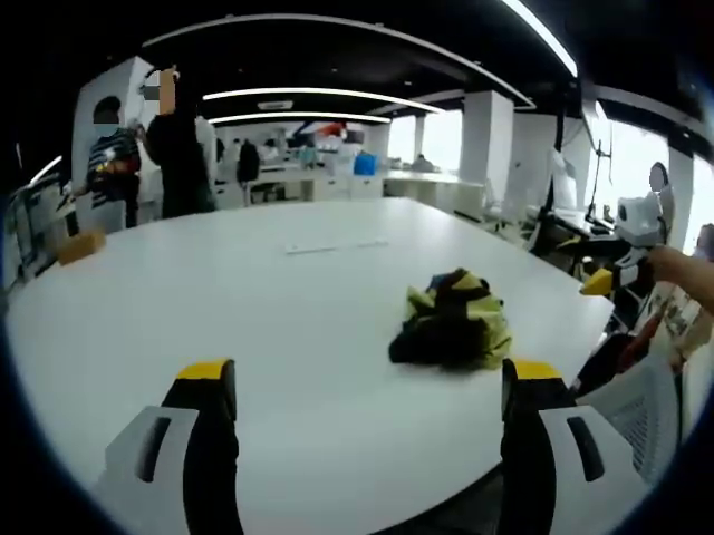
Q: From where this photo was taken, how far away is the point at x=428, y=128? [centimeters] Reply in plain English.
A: The estimated depth of the point at x=428, y=128 from the camera is 540.3 cm.
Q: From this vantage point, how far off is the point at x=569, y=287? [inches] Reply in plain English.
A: The distance between the lens and the point at x=569, y=287 is 18.4 in.
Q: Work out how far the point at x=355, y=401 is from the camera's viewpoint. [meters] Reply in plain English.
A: Along the camera's viewing axis, the point at x=355, y=401 is 0.227 m out.
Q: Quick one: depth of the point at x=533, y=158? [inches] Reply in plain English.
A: The depth of the point at x=533, y=158 is 141.6 in.
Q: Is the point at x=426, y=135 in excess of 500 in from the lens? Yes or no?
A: No
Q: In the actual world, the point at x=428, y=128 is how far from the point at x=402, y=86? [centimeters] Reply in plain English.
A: Taking depth into account, the point at x=428, y=128 and the point at x=402, y=86 are 168.2 cm apart.
